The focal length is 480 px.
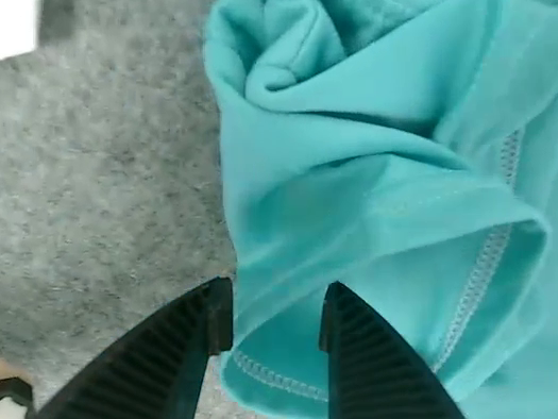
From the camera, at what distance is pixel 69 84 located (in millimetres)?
140

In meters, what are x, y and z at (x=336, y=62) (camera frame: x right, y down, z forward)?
(0.015, -0.039, 0.128)

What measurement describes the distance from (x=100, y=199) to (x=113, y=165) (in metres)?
0.013

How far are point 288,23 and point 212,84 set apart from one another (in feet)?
0.082

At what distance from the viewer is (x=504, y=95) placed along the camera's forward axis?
0.441 feet

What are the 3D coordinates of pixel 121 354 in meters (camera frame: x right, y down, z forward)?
(-0.032, 0.029, 0.096)

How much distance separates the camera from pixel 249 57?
0.130 meters

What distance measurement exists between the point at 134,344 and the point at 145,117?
73 millimetres

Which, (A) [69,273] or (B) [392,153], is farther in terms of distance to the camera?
(A) [69,273]

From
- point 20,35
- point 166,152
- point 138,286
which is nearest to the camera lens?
point 20,35

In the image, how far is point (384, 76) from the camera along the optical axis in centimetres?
12.9

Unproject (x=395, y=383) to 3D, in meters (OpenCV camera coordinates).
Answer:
(0.022, 0.033, 0.091)

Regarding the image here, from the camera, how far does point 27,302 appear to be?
173 millimetres

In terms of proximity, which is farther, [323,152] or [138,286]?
[138,286]

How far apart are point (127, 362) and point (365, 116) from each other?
3.42 inches

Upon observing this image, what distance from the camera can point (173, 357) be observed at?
99mm

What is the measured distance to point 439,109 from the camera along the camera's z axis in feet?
0.450

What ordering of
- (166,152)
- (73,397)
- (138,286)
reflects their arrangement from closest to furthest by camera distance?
(73,397)
(166,152)
(138,286)

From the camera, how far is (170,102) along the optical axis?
0.469ft

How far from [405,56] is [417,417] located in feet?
0.290

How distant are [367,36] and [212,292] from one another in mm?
79

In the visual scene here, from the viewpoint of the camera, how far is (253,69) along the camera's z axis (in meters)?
0.125
